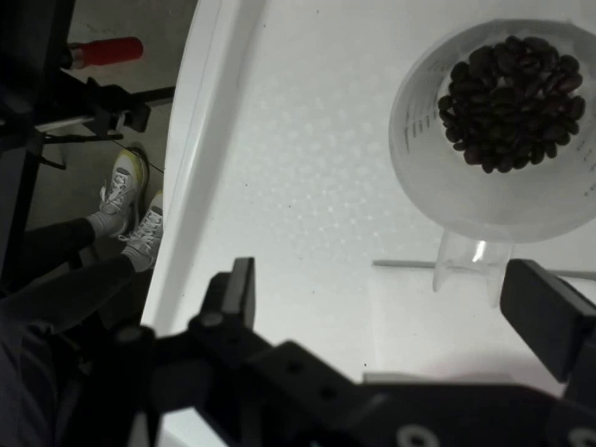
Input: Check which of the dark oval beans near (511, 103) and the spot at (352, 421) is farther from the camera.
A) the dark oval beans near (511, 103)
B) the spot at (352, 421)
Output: A
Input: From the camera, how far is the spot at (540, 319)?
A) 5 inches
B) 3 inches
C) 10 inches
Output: A
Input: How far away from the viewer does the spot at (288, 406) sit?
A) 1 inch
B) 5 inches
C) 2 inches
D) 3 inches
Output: D
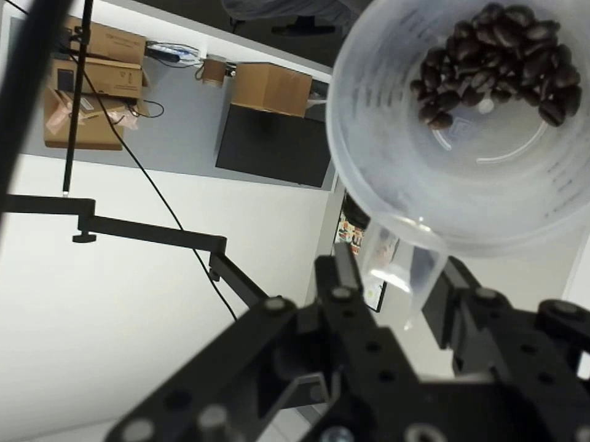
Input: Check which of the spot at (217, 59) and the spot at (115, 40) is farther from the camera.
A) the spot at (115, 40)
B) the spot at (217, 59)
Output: B
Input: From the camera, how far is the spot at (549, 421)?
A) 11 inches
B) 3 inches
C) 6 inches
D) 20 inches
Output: B
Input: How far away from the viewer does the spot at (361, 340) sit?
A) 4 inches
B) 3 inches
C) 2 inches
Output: A
